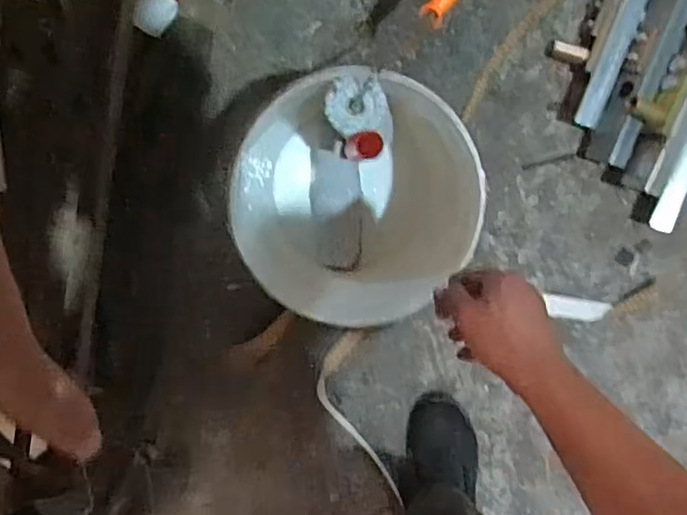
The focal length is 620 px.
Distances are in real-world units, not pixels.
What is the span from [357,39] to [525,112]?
27.5 centimetres

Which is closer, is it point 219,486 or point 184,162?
point 184,162

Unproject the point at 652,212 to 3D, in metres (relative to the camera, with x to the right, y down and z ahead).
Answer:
(0.452, -0.065, 0.918)

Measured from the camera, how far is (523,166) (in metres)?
0.96

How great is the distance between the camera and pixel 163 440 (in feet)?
3.42

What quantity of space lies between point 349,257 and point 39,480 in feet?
1.65

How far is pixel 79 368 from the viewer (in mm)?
743

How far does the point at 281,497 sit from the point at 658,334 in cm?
67.5

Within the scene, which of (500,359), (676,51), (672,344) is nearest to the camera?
(500,359)

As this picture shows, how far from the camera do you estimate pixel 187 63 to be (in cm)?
90.6

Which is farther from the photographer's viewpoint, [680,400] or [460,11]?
[680,400]

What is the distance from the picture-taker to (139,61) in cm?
88.1

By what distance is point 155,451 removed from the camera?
40.91 inches

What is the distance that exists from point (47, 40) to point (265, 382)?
1.998ft

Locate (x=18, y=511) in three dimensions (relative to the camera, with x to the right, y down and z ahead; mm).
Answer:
(-399, 311, 761)

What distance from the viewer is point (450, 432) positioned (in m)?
1.01

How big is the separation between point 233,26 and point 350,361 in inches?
21.64

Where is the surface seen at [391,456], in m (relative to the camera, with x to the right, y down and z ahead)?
(0.079, 0.330, 1.037)

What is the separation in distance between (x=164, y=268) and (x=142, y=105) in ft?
0.84

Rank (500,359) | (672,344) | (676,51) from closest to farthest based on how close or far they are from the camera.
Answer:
(500,359), (676,51), (672,344)

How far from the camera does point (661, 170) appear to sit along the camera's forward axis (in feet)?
2.90

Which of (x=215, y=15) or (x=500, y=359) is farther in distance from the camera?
(x=215, y=15)

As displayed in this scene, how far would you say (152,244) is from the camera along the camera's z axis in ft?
3.22
